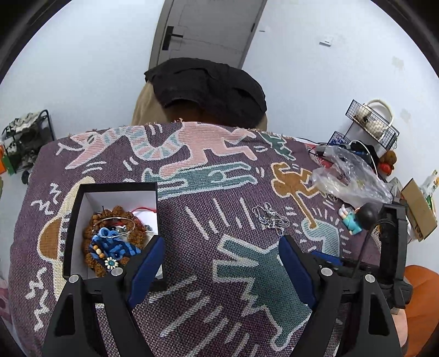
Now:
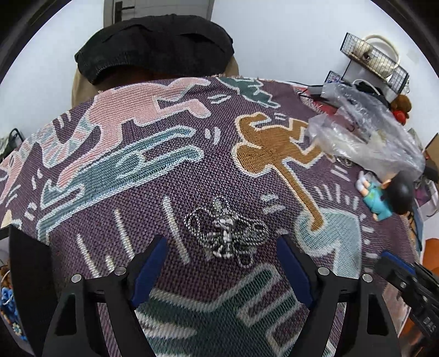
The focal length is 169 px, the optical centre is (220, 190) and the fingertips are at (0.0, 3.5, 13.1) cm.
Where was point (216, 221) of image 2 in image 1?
[266, 213]
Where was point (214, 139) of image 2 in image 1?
[261, 174]
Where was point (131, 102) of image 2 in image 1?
[208, 136]
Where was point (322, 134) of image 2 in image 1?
[320, 180]
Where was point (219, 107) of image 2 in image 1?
[261, 155]
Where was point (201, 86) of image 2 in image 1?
[250, 138]
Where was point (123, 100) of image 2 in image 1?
[203, 133]
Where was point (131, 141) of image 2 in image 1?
[214, 163]
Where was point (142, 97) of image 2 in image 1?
[215, 135]
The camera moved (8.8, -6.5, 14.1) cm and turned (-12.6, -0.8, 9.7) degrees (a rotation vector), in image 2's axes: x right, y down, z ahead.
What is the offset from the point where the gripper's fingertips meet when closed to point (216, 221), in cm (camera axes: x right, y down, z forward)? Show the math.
Same point in image 1: (266, 213)
Lens distortion: small
With the camera's turn undone = (266, 213) rotated by (12.6, 0.8, -9.7) degrees = (269, 168)
Shift in x = 269 - 216 = 53 px
Pixels from centre = 269 - 220 = 49 px
Depth = (focal length * move right - pixels from centre * move ahead) / shift = (169 * 8.8 - 49 * 14.1) / 53 = (1487.2 - 690.9) / 53 = 796.3 / 53 = 15.0 cm
Right of the camera = (x - centre x) * depth / focal length = (216 - 220) * 15.0 / 169 = -0.4 cm
Down from the camera = (y - centre y) * depth / focal length = (221 - 190) * 15.0 / 169 = 2.8 cm
From the fingertips = (right, down, depth) - fingertips = (-0.4, 2.8, 15.0) - (0.0, 3.5, 13.1) = (-0.4, -0.7, 1.9) cm
Between the fingers? no
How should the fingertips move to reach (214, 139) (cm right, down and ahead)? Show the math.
Same point in image 1: (261, 174)
Lens distortion: small
With the camera's turn undone = (261, 174) rotated by (12.6, 0.8, -9.7) degrees = (259, 128)
Shift in x = 259 - 214 = 45 px
Pixels from centre = 259 - 220 = 39 px
Depth = (focal length * move right - pixels from centre * move ahead) / shift = (169 * 8.8 - 39 * 14.1) / 45 = (1487.2 - 549.9) / 45 = 937.3 / 45 = 20.8 cm
Right of the camera ~ -0.8 cm
Down from the camera ~ -6.6 cm
From the fingertips = (right, down, depth) - fingertips = (-0.8, -6.6, 20.8) - (0.0, 3.5, 13.1) = (-0.8, -10.1, 7.7) cm
Between the fingers? no
